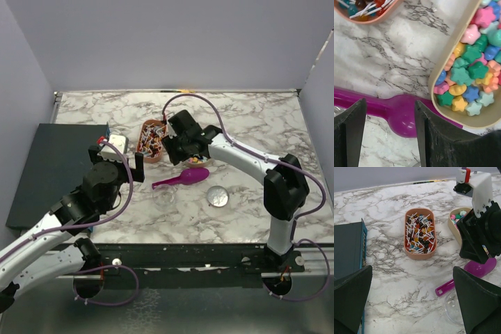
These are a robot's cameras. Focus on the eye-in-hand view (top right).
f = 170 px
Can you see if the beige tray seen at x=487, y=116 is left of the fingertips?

nope

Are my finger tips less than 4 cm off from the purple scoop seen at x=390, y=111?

nope

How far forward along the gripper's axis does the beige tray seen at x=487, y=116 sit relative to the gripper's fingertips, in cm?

around 2.7 cm

